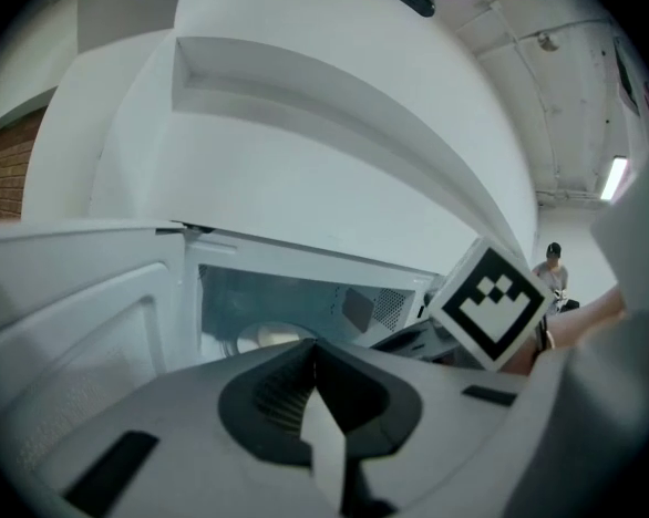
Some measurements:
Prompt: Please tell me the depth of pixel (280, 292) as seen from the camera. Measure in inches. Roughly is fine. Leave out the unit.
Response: 17

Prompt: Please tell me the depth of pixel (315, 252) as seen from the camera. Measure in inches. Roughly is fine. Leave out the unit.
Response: 6

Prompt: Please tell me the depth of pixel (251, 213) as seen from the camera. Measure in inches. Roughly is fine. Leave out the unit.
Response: 17

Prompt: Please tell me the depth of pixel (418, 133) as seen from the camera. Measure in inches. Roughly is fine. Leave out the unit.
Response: 19

